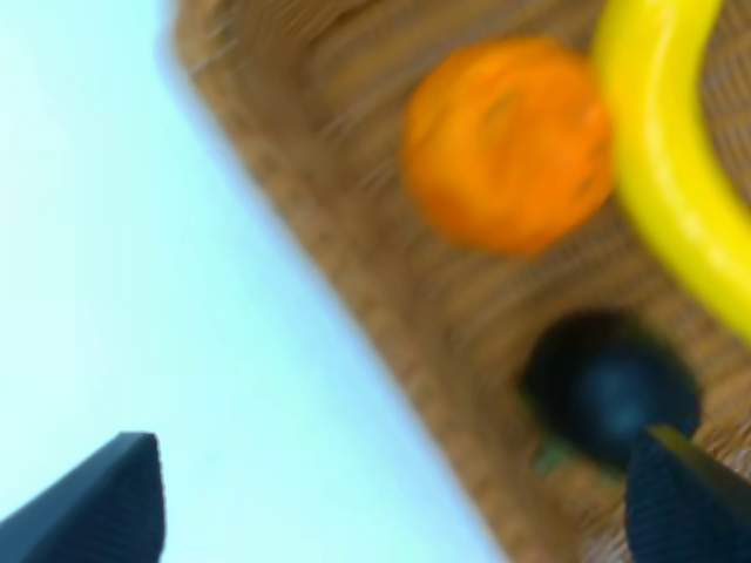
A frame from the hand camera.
Seen from the camera, the tan basket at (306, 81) lies at a depth of 27.1 cm.
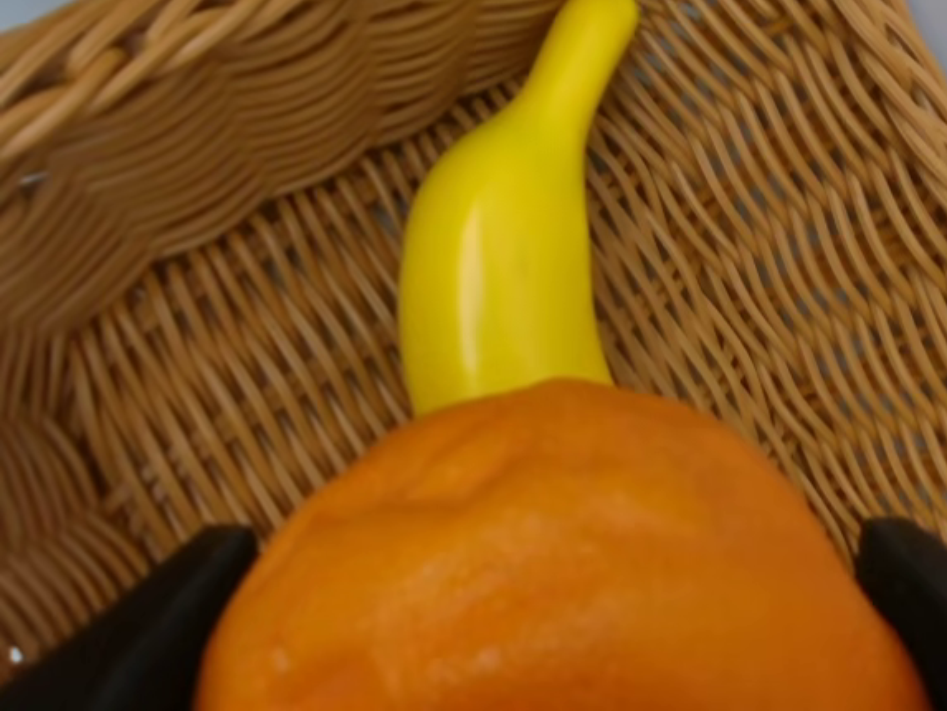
Seen from the camera, the tan basket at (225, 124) lies at a depth of 16.4 cm.
